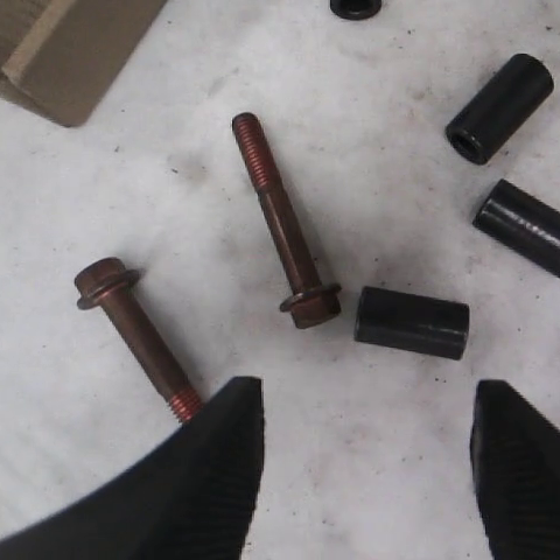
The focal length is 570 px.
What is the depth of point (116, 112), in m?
0.20
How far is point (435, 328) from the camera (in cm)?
17.3
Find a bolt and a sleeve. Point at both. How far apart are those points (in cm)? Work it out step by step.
Bolt: at (285, 221), depth ~ 18.3 cm
Sleeve: at (412, 322), depth ~ 17.3 cm
Difference in the image plane ~ 5.0 cm
Depth difference = 18.3 - 17.3 = 1.0 cm
Straight-line distance = sqrt(difference in the image plane**2 + depth difference**2) = sqrt(5.0**2 + 1.0**2) = 5.1 cm
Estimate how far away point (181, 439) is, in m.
0.09
